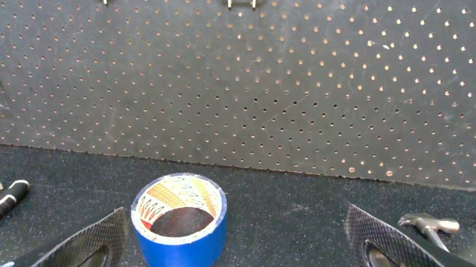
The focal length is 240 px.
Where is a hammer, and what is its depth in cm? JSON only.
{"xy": [428, 225], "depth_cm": 26.1}
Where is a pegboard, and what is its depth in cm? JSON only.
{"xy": [308, 86], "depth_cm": 30.3}
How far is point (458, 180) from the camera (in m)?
0.32
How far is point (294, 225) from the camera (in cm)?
27.5
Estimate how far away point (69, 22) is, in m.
0.31
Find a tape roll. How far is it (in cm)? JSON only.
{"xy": [179, 191], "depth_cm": 27.9}
